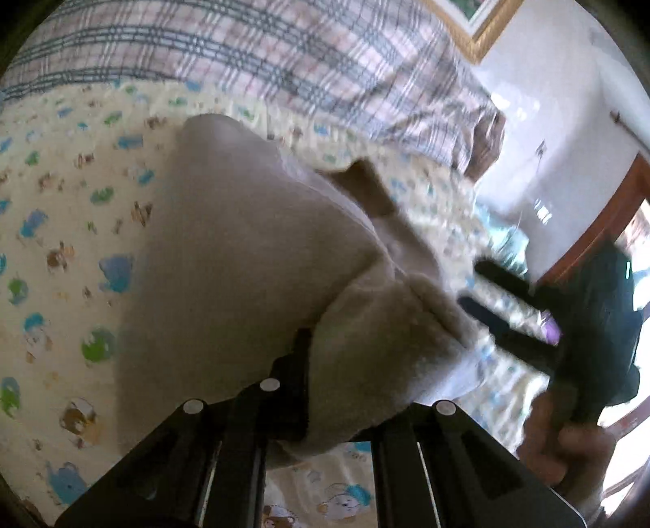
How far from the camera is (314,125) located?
15.67 inches

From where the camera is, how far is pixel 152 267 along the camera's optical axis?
0.143 m

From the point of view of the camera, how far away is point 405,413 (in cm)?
6.6

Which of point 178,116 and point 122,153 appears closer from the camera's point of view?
point 122,153

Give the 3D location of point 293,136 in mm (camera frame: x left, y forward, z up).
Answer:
(44, 365, 222)

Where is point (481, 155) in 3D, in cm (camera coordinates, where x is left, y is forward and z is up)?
(-47.5, 57.2, 34.5)

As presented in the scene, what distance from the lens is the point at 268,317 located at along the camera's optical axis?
0.406 ft

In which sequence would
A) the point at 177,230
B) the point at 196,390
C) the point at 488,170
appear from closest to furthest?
the point at 196,390 < the point at 177,230 < the point at 488,170

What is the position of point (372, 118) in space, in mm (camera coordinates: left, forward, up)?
(-104, 427, 307)

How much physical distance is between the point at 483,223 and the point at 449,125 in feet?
0.939

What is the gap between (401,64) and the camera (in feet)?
1.156

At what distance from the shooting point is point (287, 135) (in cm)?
35.9

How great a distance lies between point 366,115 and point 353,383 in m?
0.493

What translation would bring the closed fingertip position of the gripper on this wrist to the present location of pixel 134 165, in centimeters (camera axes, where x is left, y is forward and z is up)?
(18.2, 5.0, 14.0)

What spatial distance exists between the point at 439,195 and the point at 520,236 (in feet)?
3.761

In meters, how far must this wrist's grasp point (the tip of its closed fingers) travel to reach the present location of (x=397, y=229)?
0.207

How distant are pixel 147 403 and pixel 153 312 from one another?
0.056 meters

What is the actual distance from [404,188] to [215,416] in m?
0.472

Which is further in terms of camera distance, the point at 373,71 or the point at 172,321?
the point at 373,71

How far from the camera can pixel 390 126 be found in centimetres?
45.3

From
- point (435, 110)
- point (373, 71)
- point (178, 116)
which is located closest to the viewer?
point (178, 116)

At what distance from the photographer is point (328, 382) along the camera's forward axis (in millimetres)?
79

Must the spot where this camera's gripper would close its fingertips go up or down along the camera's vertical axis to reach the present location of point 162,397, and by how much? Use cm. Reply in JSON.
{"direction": "down", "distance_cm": 3.5}

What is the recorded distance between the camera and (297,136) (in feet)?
1.214

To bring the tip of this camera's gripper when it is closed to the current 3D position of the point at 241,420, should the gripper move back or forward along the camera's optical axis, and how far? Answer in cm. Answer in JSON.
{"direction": "back", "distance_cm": 7.0}

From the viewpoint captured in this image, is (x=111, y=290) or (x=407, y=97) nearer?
(x=111, y=290)

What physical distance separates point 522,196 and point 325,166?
5.154 ft
